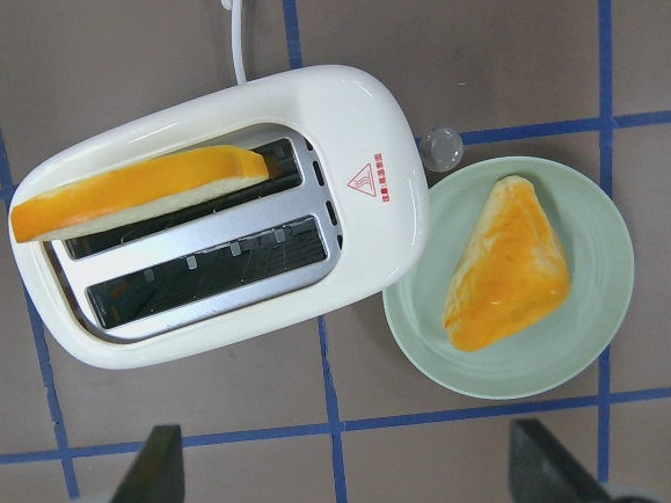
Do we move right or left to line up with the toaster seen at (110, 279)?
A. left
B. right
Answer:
A.
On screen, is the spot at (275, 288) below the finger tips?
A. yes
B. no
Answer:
B.
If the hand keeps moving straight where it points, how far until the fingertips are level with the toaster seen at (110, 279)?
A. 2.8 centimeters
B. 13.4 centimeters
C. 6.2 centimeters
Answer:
B.
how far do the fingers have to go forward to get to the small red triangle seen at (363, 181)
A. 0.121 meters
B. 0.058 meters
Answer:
A.
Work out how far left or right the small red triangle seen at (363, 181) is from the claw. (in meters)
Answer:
0.018 meters to the right.
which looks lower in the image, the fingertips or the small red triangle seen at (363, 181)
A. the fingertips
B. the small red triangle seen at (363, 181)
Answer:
A.
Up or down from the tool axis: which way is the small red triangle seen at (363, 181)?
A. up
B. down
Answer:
A.
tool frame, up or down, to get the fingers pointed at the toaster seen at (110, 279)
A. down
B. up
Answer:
B.
